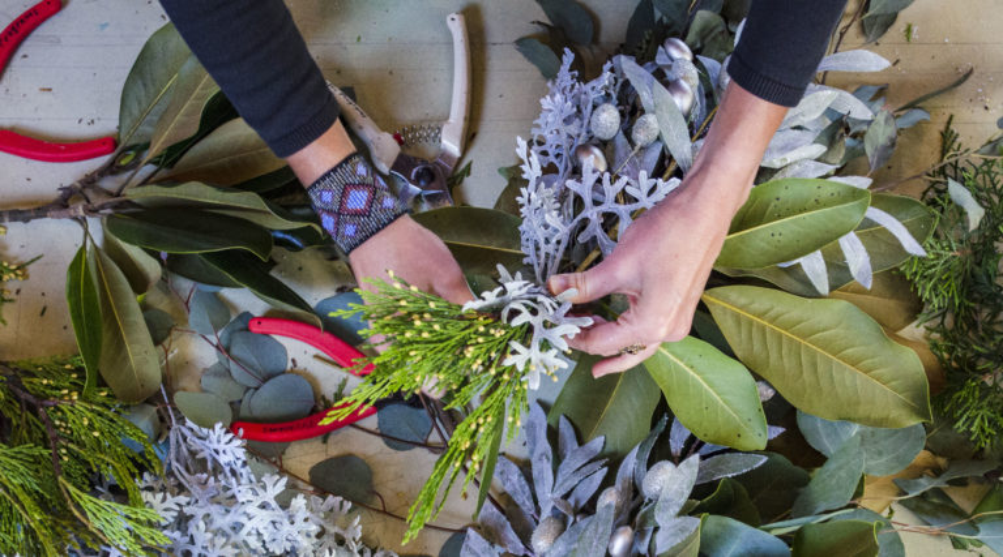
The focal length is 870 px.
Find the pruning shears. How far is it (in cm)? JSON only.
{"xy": [445, 133], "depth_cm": 73.3}
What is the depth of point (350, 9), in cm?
76.4
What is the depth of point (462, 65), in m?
0.74
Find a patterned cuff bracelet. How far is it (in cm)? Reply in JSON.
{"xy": [353, 202], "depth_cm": 58.8}
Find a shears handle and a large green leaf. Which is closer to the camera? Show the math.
Shears handle: at (298, 427), depth ≈ 72.8 cm
Large green leaf: at (823, 356), depth ≈ 62.0 cm
Depths: 62.0 < 72.8
Answer: large green leaf
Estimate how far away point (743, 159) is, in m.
0.51
